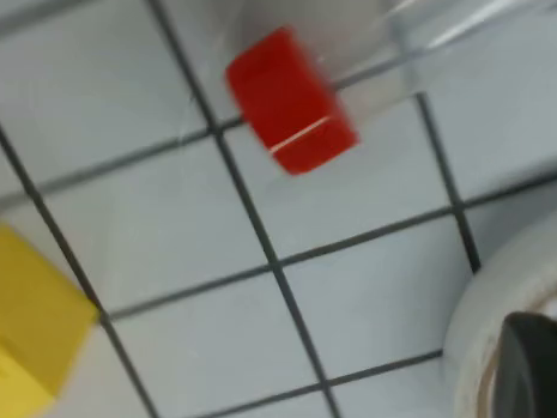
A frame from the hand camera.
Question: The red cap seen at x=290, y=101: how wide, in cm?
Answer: Maybe 1.9 cm.

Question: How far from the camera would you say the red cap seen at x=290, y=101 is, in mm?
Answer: It's roughly 154 mm from the lens.

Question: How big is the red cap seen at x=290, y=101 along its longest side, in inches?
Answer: About 1.2 in.

